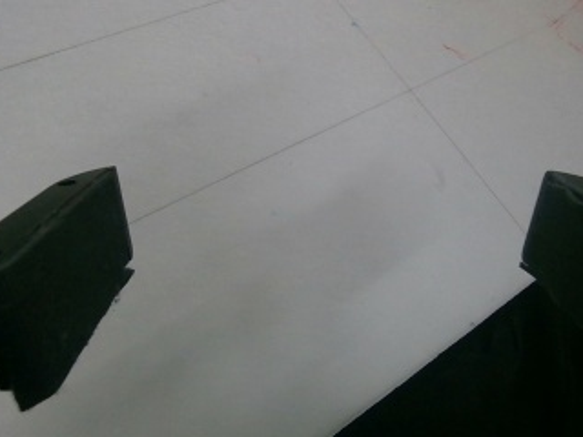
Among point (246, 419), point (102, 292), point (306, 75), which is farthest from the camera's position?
point (306, 75)

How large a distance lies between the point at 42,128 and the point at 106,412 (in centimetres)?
11.7

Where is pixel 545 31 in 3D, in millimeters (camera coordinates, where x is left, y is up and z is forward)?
(-153, 112, 231)

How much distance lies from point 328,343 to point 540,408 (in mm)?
87

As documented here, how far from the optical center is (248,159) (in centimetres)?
17.5

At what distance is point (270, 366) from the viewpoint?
14.5 centimetres

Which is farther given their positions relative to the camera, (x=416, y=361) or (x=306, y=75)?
(x=306, y=75)

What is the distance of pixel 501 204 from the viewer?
0.603 feet

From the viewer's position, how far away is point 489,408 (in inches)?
5.85

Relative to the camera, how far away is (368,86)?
0.199 meters

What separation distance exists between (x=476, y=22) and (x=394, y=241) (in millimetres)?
151

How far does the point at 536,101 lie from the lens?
0.210 metres

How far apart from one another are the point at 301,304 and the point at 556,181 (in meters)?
0.100

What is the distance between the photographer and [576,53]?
8.98 inches

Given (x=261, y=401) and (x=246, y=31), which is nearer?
(x=261, y=401)

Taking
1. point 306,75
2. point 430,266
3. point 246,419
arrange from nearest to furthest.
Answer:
point 246,419 → point 430,266 → point 306,75

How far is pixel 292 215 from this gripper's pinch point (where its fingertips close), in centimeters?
6.1

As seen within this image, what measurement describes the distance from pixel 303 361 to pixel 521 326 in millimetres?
93

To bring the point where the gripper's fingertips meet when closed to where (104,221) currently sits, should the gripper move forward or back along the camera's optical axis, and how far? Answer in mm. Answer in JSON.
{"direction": "back", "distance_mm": 28}

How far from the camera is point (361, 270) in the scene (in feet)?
0.534

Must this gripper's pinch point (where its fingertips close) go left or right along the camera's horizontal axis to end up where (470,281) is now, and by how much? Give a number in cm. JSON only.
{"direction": "right", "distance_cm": 6.9}

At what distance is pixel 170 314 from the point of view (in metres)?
0.147

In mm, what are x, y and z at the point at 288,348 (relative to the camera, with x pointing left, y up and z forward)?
(1, -49, 148)

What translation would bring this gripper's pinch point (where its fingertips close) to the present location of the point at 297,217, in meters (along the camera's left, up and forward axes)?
(0.005, -0.004, 0.060)

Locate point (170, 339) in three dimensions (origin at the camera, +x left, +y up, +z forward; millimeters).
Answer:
(44, -44, 144)
